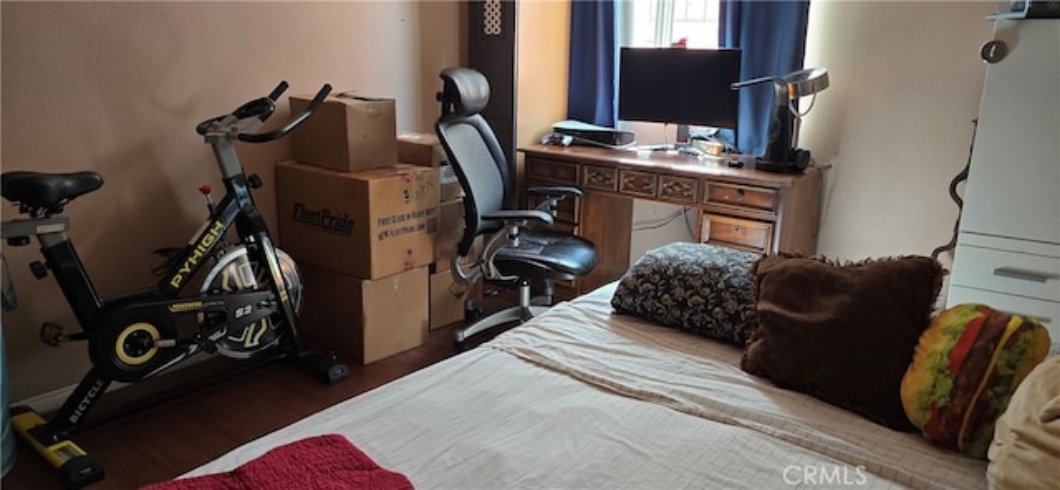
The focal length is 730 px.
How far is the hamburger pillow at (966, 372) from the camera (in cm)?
144.1
